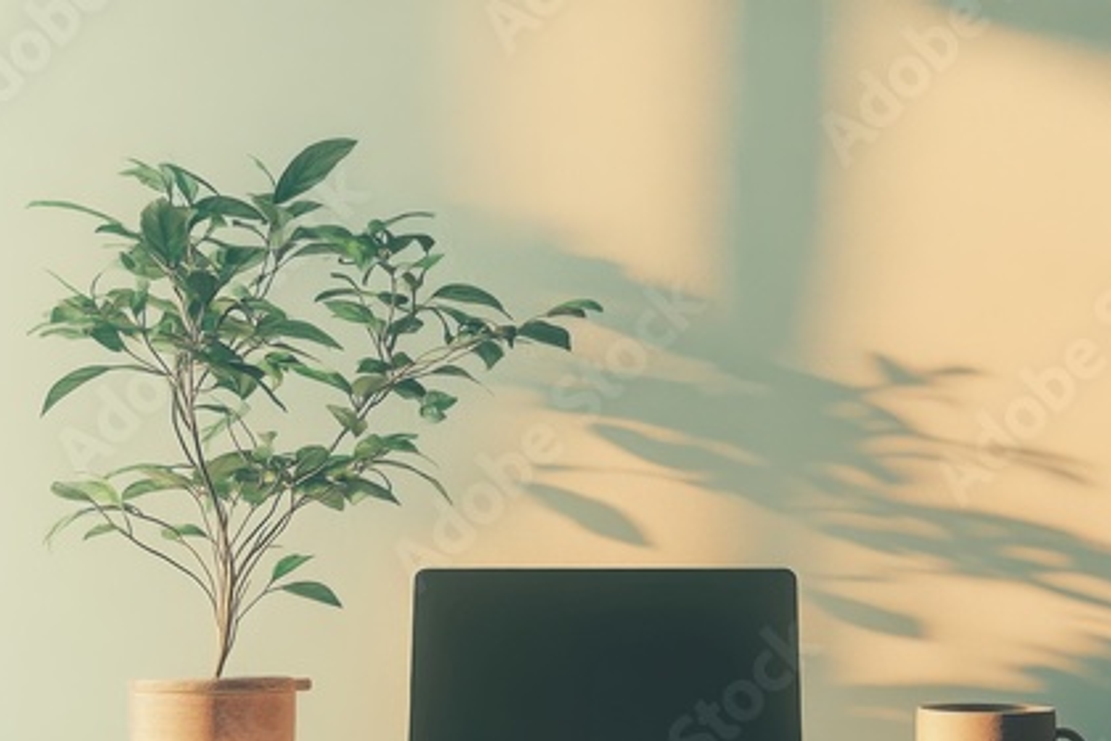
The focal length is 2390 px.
What is the distance between the camera and the laptop? Reply in plain English. It's 1.88 metres away.
What does the pot rim measure lengthwise? Reply in plain English. around 0.14 metres
What distance separates the pot rim from the camera? Reply in plain English. Depth: 1.81 metres.
